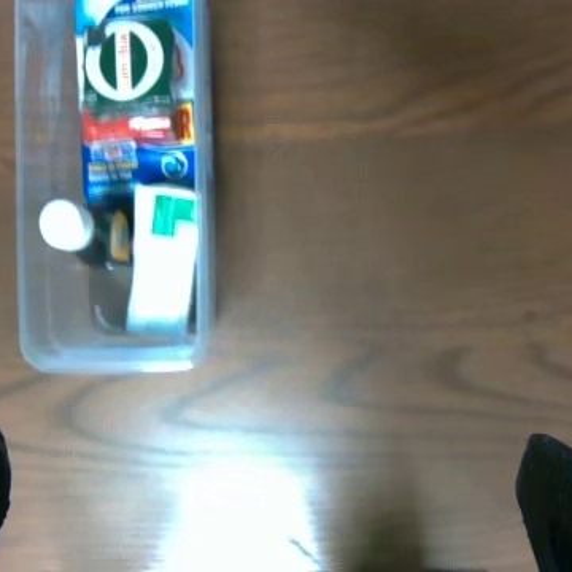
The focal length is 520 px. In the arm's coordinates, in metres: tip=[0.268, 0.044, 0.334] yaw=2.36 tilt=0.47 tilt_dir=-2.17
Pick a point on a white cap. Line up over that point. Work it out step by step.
White cap: pixel (67, 221)
Going straight down, the gripper lands at: (300, 338)
Gap right in the picture ~ -0.150 m
Gap up in the picture ~ 0.082 m
Picture right, in the arm's axes = (cos(yaw), sin(yaw)) = (cos(2.36), sin(2.36)) = (-0.710, 0.704)
Picture up, in the arm's axes = (-sin(yaw), cos(yaw)) = (-0.704, -0.710)
Move = gap right * picture right + gap up * picture up = -0.150 * (-0.710, 0.704) + 0.082 * (-0.704, -0.710) = (0.049, -0.164) m
New position = tip + move = (0.268, 0.044) + (0.049, -0.164) = (0.317, -0.120) m
Distance to move = sqrt(0.049**2 + (-0.164)**2) = 0.171 m
Lined up before moving (within 0.02 m)? 0.171 >= 0.02, so no
